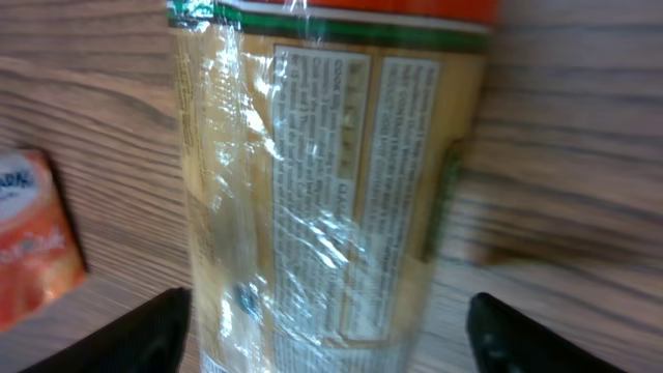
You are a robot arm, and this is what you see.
[request] How far past the fingertips, in the pointing direction, is the red packet seen at (42,270)?
[reply] approximately 0.057m
[request] What is the lateral distance, with direction, from the gripper tips to the red packet seen at (42,270)?
[reply] 0.139m to the left
